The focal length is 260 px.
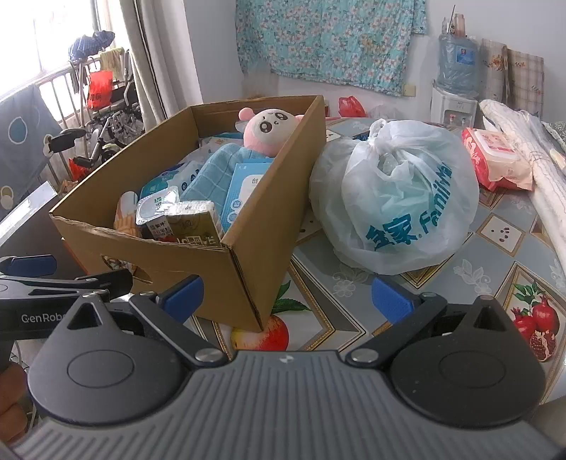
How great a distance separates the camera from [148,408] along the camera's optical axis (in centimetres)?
3.5

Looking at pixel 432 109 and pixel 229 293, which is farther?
pixel 432 109

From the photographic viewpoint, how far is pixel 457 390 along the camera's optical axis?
0.126ft

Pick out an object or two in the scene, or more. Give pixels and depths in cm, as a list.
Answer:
- fruit-patterned worktop [502, 226]: 28.8 cm
- crinkled plastic bag [399, 201]: 23.7 cm

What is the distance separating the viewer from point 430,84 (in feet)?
4.86

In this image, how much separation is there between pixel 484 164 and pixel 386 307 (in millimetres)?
394

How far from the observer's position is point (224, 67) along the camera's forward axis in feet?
5.31

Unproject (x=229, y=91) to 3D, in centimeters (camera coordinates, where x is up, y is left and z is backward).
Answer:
(91.8, 42.6, -173.0)

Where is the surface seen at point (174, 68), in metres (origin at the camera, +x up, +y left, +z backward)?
(0.942, 0.712, -1.361)

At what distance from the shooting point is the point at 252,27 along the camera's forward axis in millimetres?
1578

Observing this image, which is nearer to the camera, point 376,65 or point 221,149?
point 221,149

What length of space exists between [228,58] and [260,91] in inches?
15.21

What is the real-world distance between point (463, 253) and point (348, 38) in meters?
1.76

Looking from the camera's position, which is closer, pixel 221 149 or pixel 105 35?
pixel 221 149

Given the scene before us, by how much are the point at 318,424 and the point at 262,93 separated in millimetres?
2141

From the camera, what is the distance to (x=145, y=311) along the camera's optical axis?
0.07 meters

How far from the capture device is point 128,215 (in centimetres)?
31.8

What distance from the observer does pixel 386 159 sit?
26.7 centimetres
